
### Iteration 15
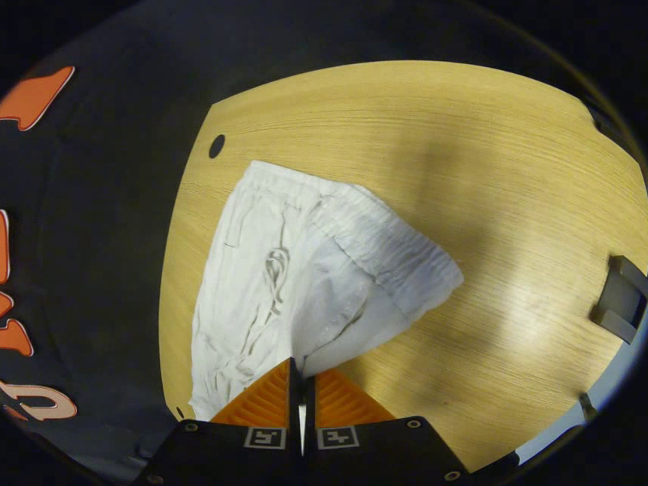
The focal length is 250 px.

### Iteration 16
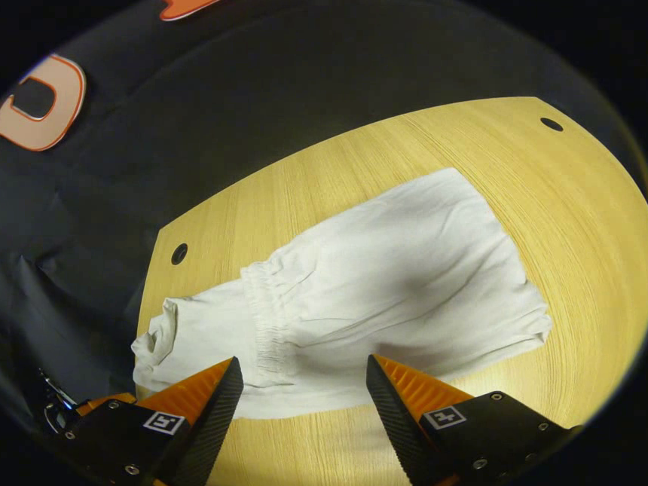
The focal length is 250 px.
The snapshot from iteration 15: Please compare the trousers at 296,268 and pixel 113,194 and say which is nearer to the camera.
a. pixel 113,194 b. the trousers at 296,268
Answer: b
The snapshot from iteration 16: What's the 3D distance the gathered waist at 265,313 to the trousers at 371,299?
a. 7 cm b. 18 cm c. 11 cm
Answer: c
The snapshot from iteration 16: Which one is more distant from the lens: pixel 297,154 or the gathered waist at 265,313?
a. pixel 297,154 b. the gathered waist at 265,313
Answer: a
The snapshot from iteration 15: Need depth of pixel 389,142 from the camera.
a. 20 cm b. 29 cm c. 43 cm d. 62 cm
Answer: a
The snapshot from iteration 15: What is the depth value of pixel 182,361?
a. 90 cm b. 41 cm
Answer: b
